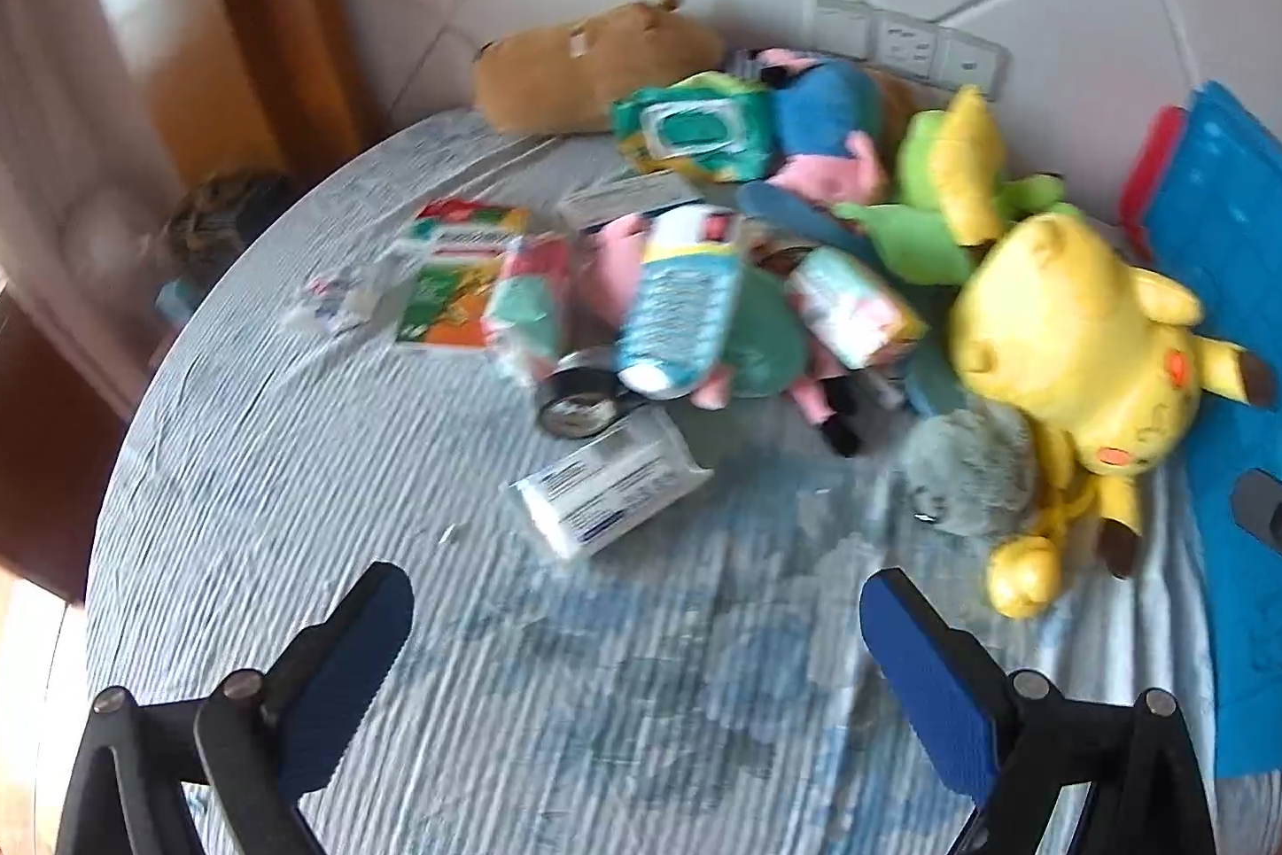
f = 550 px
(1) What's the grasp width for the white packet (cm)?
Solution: ~6.2 centimetres
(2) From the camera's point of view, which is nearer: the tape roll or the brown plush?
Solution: the tape roll
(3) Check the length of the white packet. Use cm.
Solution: ~10.8 centimetres
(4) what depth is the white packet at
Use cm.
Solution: ~32.3 centimetres
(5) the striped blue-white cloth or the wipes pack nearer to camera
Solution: the striped blue-white cloth
